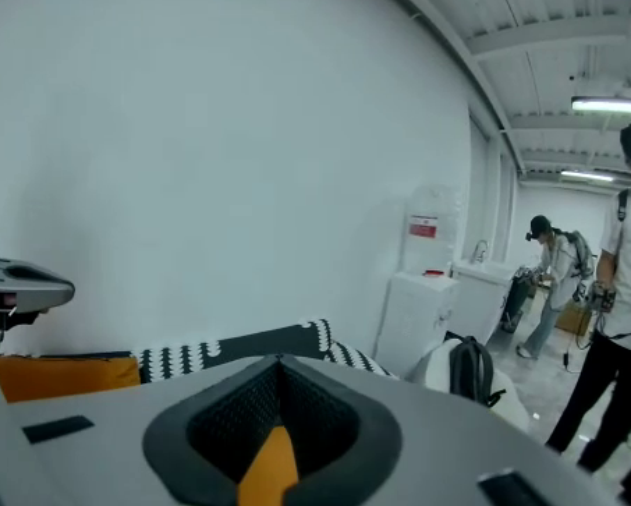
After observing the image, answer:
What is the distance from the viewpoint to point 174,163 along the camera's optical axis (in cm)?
49.6

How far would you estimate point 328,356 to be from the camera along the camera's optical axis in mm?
848

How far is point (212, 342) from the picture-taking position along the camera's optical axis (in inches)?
25.45

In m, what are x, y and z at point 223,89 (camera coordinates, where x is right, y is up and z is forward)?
(-0.274, 0.526, 0.525)

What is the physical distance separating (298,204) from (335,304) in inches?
19.24

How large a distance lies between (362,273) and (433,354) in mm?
532

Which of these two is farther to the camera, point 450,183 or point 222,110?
point 450,183

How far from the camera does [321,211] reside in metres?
0.824

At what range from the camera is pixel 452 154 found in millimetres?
1439

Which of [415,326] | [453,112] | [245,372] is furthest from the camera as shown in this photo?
[453,112]

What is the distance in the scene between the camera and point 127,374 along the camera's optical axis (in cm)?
37.0

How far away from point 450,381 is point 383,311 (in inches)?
20.04

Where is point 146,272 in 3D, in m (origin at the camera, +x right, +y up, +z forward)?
(-0.498, -0.061, 0.502)

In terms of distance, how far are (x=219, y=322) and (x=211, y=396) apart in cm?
69.8

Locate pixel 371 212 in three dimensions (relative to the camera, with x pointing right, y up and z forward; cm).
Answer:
(26.7, 19.0, 99.2)

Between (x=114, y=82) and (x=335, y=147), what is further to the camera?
(x=335, y=147)

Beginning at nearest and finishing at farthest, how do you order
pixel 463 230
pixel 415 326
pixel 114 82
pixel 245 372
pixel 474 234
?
pixel 245 372 < pixel 114 82 < pixel 415 326 < pixel 463 230 < pixel 474 234

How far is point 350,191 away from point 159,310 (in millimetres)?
859

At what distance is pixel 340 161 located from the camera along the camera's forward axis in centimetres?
83.6

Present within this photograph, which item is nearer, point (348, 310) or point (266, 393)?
point (266, 393)

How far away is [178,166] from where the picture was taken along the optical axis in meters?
0.505

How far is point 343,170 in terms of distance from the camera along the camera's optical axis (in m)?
0.853

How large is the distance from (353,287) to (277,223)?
1.655ft
